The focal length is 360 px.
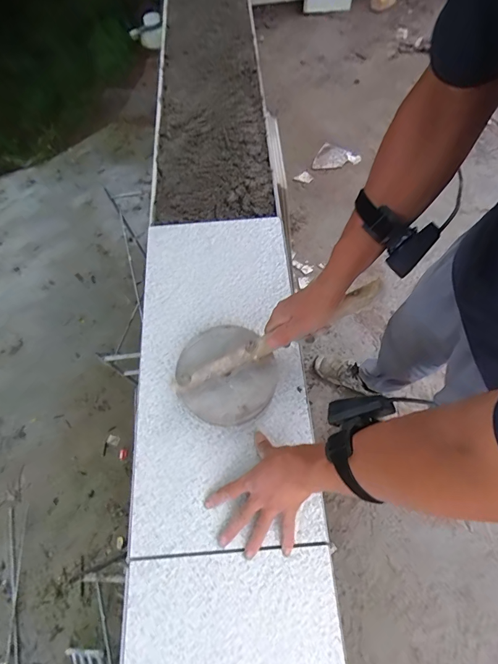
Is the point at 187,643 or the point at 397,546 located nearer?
the point at 187,643

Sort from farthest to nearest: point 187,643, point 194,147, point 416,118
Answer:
1. point 194,147
2. point 187,643
3. point 416,118

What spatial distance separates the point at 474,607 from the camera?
36.33 inches

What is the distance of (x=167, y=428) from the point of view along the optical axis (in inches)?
22.59

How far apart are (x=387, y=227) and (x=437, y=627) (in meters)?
1.055

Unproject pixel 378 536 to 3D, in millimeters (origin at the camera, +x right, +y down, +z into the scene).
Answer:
(368, 581, 1010)

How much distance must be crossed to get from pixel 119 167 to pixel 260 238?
231.5 centimetres

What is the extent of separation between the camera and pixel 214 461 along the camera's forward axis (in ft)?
1.802

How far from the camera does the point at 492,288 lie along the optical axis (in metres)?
0.424

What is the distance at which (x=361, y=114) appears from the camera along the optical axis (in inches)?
66.05

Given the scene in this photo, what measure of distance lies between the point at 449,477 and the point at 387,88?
2.063m

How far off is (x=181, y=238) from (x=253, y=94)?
18.25 inches

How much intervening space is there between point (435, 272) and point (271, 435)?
0.393 m

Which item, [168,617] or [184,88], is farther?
[184,88]

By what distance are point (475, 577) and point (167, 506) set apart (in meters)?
0.928

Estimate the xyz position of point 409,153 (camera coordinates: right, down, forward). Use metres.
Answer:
(0.174, -0.194, 0.385)

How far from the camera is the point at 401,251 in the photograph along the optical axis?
0.448 meters

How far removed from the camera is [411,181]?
0.401 meters

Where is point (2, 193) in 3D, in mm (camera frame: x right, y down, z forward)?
(-1506, -842, 2166)

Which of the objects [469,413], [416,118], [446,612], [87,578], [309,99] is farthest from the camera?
[87,578]

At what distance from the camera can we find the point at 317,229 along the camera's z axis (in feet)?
4.829

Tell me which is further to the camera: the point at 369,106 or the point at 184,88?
the point at 369,106

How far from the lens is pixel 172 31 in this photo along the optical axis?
0.952m
